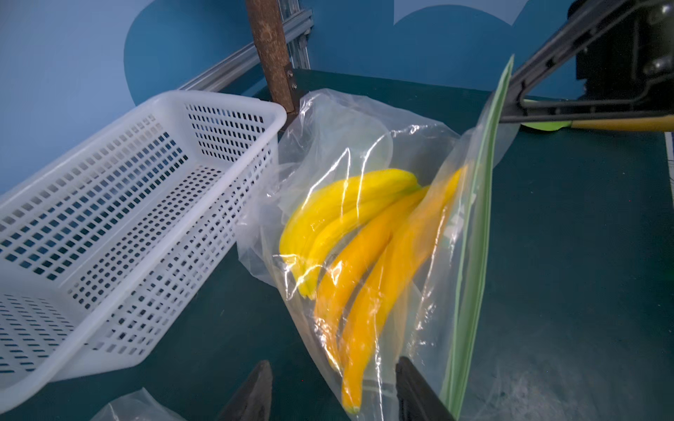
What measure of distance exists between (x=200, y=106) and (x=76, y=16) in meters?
0.17

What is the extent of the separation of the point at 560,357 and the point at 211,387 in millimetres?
313

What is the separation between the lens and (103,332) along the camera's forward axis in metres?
0.19

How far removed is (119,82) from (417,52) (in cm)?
52.9

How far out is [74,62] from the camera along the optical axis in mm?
323

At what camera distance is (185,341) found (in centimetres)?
25.1

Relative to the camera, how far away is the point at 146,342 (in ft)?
0.77

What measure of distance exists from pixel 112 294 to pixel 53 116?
12.35 inches

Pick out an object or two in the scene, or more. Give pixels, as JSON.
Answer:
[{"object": "white mesh basket", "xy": [218, 96]}]

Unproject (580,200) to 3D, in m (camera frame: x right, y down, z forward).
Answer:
(0.292, -0.023, 0.278)

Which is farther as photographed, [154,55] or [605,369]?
[154,55]

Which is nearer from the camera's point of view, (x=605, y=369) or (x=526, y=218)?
(x=605, y=369)

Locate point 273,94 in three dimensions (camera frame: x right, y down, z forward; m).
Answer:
(-0.115, -0.223, 0.446)

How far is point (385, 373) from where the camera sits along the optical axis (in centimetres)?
15.5

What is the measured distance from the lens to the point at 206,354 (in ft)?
0.79

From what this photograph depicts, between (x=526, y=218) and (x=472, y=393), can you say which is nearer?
(x=472, y=393)

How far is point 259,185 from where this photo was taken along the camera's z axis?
30.3cm

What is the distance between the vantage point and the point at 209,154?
0.41 m
